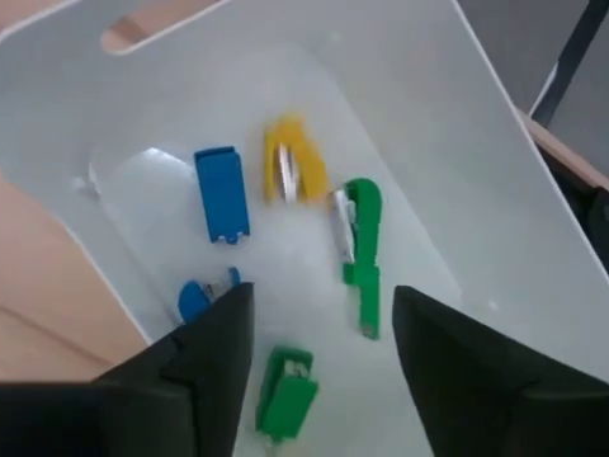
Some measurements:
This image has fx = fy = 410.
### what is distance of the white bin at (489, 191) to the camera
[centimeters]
15.8 centimeters

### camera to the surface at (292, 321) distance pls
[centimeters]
19.8 centimeters

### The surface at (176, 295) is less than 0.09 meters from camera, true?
no

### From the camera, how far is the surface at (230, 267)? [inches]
7.5 inches

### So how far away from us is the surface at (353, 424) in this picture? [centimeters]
20.4 centimeters

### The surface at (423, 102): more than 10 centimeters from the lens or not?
yes

